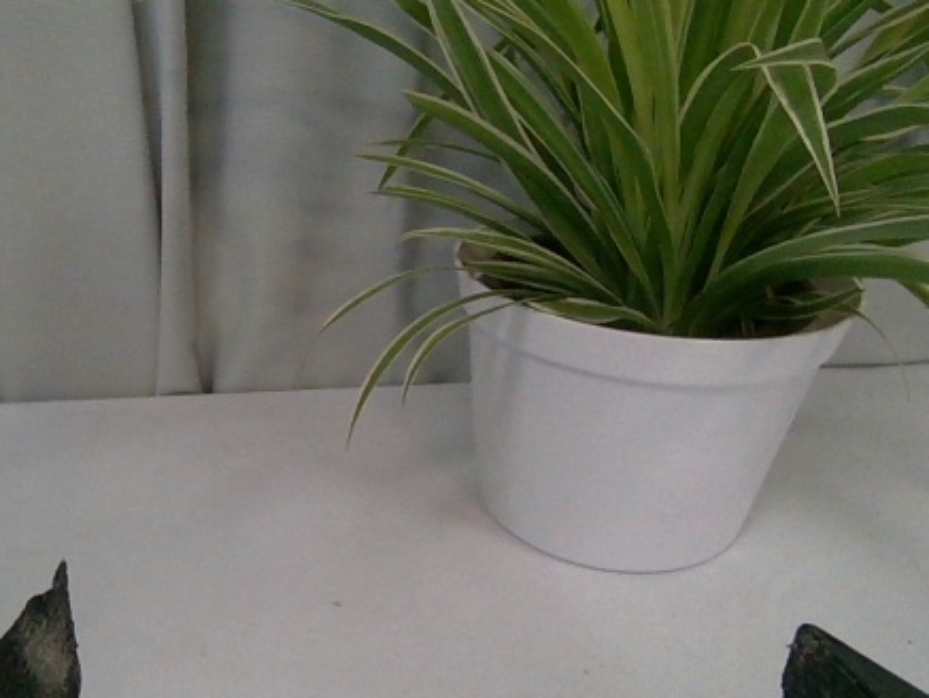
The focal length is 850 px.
Measured sideways from the fingers, the position of the striped green plant is 5 inches to the right.
In my own camera frame, to point at the striped green plant I have to go up.
From the end effector fingertips to the white pot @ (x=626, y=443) it is 11 inches.
In the gripper's forward direction, the gap from the tips to the striped green plant measures 10 inches.
